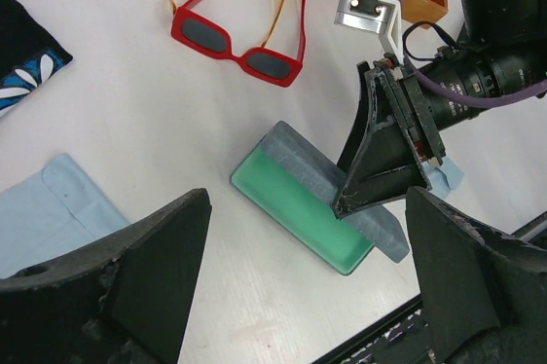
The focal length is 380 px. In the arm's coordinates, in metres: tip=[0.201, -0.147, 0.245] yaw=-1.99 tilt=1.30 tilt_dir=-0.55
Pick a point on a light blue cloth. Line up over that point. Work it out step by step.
Light blue cloth: pixel (55, 211)
Going straight down, the gripper lands at: (199, 256)
Gap right in the picture ≈ -0.120 m
Gap up in the picture ≈ 0.030 m
Picture right, in the arm's axes = (cos(yaw), sin(yaw)) = (cos(-1.99), sin(-1.99)) = (-0.407, -0.913)
Picture up, in the arm's axes = (-sin(yaw), cos(yaw)) = (0.913, -0.407)
Move = gap right × picture right + gap up × picture up = -0.120 × (-0.407, -0.913) + 0.030 × (0.913, -0.407) = (0.076, 0.097) m
Goal = tip + move = (0.201, -0.147) + (0.076, 0.097) = (0.277, -0.050) m
Length of the move = √(0.076² + 0.097²) = 0.123 m
Lined up before the move (within 0.02 m)? 0.123 ≥ 0.02, so no
